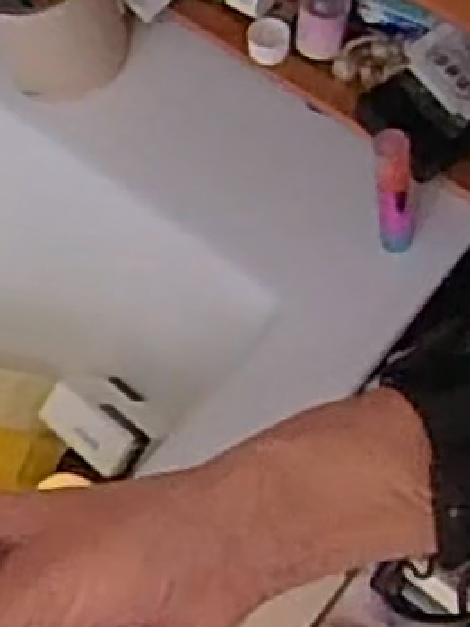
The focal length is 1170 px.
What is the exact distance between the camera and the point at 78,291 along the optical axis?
0.777m

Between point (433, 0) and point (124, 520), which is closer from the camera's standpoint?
point (124, 520)

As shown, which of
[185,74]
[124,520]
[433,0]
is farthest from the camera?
[185,74]

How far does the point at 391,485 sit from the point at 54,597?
10.9cm

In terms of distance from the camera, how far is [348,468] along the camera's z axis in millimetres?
381

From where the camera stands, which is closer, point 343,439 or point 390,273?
point 343,439

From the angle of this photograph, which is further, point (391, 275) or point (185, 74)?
point (185, 74)

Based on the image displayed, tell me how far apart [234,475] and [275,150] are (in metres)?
0.396

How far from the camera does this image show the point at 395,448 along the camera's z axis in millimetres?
385

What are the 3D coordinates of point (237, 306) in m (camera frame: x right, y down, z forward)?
(0.002, -0.005, 0.696)

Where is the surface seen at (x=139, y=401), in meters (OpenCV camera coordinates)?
(-0.059, 0.053, 0.748)

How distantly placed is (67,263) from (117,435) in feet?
0.436

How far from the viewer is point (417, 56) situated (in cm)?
69.8

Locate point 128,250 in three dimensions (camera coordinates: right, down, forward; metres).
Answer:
(-0.067, -0.040, 0.749)

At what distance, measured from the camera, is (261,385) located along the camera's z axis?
0.685m

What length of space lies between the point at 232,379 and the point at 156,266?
93 millimetres

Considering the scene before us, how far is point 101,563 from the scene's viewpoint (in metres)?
0.351

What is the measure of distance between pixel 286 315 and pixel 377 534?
0.308 meters

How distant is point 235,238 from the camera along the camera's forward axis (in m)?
0.708

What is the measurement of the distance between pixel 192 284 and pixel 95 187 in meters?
0.094

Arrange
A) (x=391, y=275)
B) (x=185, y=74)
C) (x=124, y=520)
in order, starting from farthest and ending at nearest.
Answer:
1. (x=185, y=74)
2. (x=391, y=275)
3. (x=124, y=520)

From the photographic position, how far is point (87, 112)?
0.767 meters

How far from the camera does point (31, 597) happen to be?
34.4 cm
